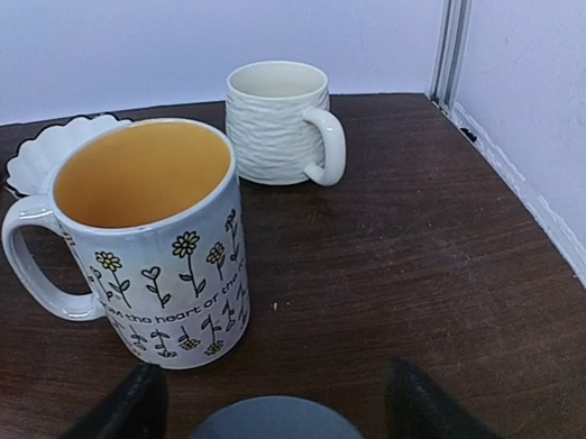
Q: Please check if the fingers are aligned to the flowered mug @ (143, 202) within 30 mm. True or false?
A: False.
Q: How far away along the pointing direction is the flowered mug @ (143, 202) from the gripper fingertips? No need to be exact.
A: 120 mm.
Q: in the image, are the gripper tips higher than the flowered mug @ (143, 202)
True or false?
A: False.
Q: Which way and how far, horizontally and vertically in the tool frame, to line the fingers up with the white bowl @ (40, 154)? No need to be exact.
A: Left by 238 mm and down by 27 mm.
